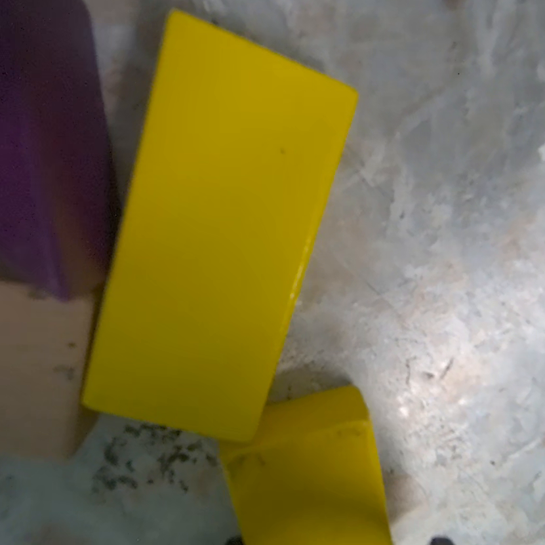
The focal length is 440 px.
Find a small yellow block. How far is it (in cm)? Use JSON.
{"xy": [247, 122], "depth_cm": 6.8}
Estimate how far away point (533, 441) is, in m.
0.11
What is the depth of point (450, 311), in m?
0.10
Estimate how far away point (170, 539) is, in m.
0.10
